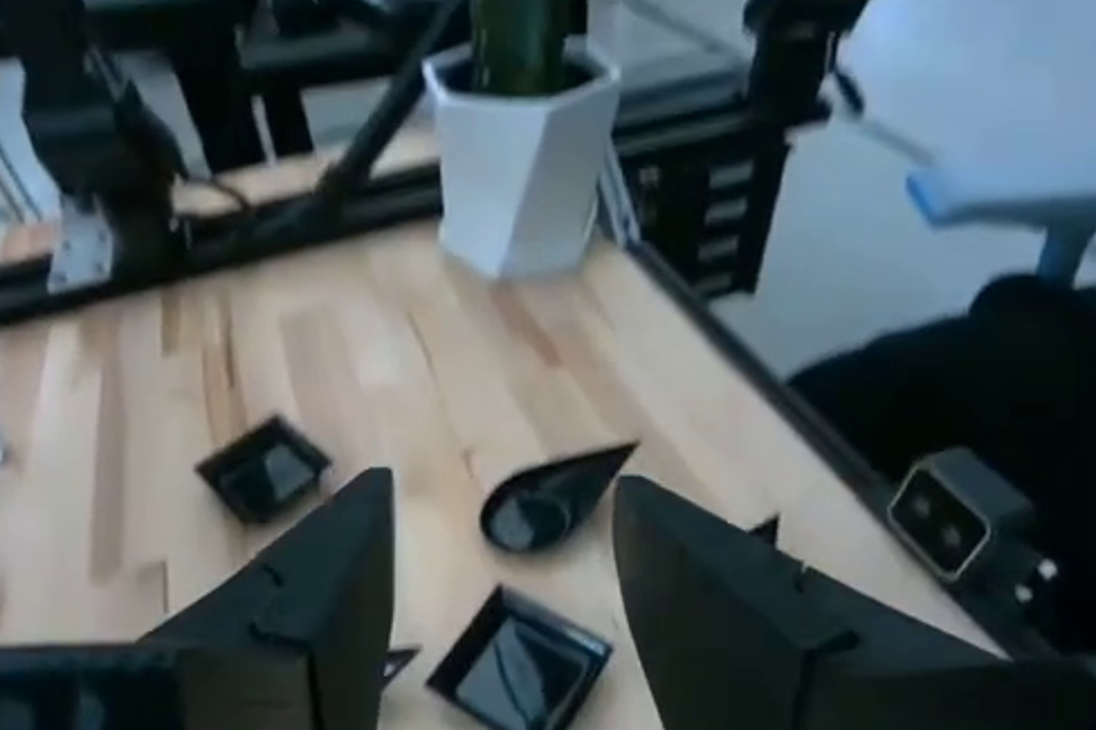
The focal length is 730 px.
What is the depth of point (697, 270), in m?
0.756
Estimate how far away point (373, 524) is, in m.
0.086
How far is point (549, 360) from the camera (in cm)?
49.0
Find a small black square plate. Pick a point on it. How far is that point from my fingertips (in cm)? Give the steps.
Where the fingertips would meet: at (514, 504), depth ~ 11.0 cm
Small black square plate: at (517, 672), depth ~ 32.6 cm
Forward = object depth - fingertip depth = 32.6 - 11.0 = 21.6 cm
Right of the fingertips ~ 2.2 cm
Down from the fingertips ~ 11.4 cm
Straight-line distance = sqrt(forward**2 + right**2 + down**2) = sqrt(21.6**2 + 2.2**2 + 11.4**2) = 24.5 cm
